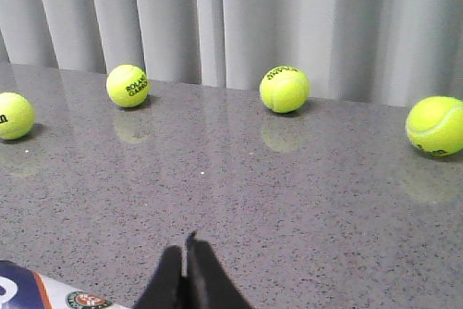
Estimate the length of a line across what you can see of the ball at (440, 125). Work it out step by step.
Real size ≈ 6.6 cm
Edge pixels: (440, 96), (440, 155)
Size in the image = 155 - 96 = 59 px
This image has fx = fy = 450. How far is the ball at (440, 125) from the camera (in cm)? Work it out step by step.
Depth = focal length · real size / size in the image = 450 · 6.6 / 59 = 50.3 cm
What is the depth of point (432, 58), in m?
0.621
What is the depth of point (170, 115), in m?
0.705
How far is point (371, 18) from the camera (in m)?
0.652
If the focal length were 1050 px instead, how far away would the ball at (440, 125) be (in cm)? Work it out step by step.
Depth = focal length · real size / size in the image = 1050 · 6.6 / 59 = 117.5 cm
